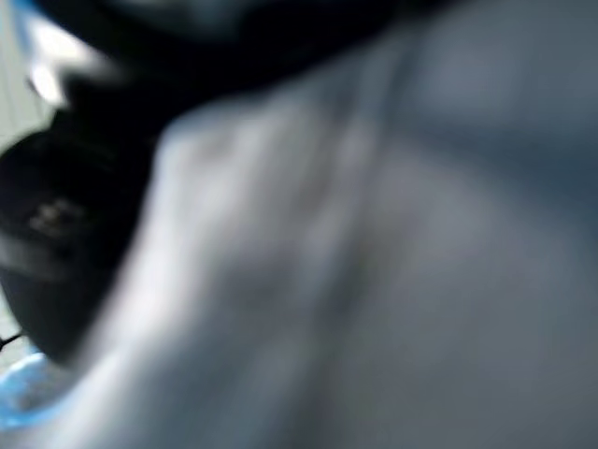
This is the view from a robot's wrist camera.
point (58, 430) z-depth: 45 millimeters.
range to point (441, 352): 63 millimeters.
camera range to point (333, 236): 78 millimeters.
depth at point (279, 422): 61 millimeters.
